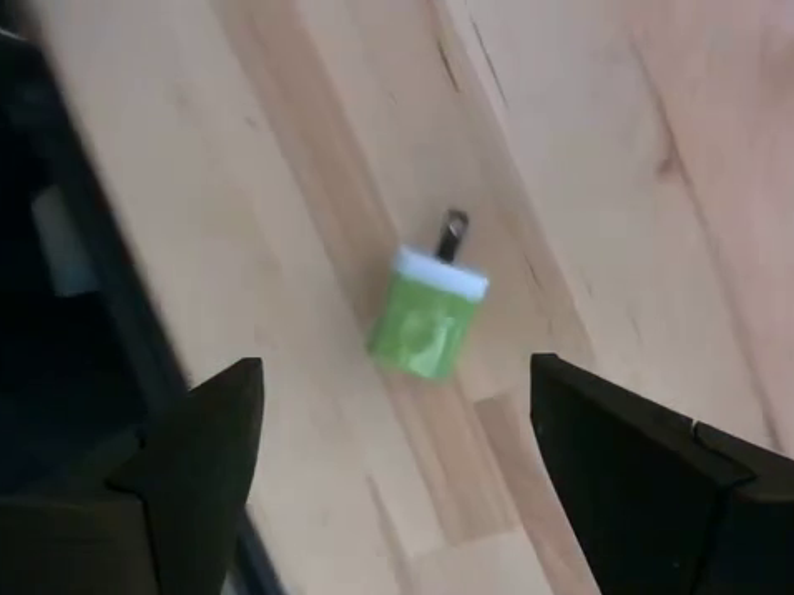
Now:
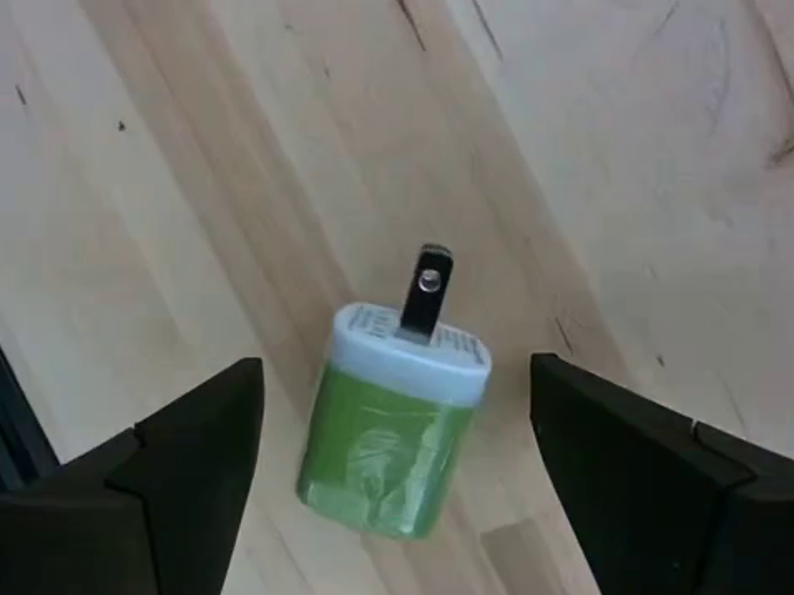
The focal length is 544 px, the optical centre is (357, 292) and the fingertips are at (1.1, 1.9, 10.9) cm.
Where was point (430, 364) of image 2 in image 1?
[455, 273]
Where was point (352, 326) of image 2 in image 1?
[409, 251]
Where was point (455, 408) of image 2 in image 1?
[468, 302]
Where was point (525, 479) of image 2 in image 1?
[505, 368]
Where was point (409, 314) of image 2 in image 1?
[441, 250]
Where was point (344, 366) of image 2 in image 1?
[405, 272]
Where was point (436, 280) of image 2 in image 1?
[459, 227]
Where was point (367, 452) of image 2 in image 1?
[413, 319]
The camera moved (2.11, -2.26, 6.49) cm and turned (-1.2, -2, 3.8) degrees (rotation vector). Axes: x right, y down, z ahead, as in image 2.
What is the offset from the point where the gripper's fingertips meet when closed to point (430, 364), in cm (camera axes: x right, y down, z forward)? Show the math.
Match in image 1: (455, 273)
Lens distortion: small
Corrected for the turn = (455, 273) rotated by (1.2, 2, -3.8) degrees = (473, 254)
Disparity in y = 254 − 364 = -110 px
Pixels from centre = 254 − 292 = -38 px
Depth = (focal length × move down − pixels from centre × move ahead) ÷ disparity = (544 × (-2.26) − (-38) × 6.49) ÷ (-110) = (-1229.44 − (-246.62)) ÷ (-110) = -982.82 ÷ (-110) = 8.9 cm
Right of the camera = (x − centre x) × depth ÷ focal length = (430 − 357) × 8.9 ÷ 544 = 1.2 cm
Down from the camera = (y − centre y) × depth ÷ focal length = (364 − 292) × 8.9 ÷ 544 = 1.2 cm
Offset = (right, down, depth) − fingertips = (1.2, 1.2, 8.9) − (1.1, 1.9, 10.9) = (0.1, -0.7, -2.0) cm
Between the fingers? maybe
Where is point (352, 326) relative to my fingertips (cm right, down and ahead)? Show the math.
Match in image 1: (409, 251)
Lens distortion: small
Corrected for the turn = (409, 251) rotated by (1.2, 2, -3.8) degrees = (425, 235)
Disparity in y = 235 − 326 = -91 px
Pixels from centre = 235 − 292 = -57 px
Depth = (focal length × move down − pixels from centre × move ahead) ÷ disparity = (544 × (-2.26) − (-57) × 6.49) ÷ (-91) = (-1229.44 − (-369.93)) ÷ (-91) = -859.51 ÷ (-91) = 9.4 cm
Right of the camera = (x − centre x) × depth ÷ focal length = (352 − 357) × 9.4 ÷ 544 = -0.1 cm
Down from the camera = (y − centre y) × depth ÷ focal length = (326 − 292) × 9.4 ÷ 544 = 0.6 cm
Offset = (right, down, depth) − fingertips = (-0.1, 0.6, 9.4) − (1.1, 1.9, 10.9) = (-1.2, -1.3, -1.5) cm
Between the fingers? maybe
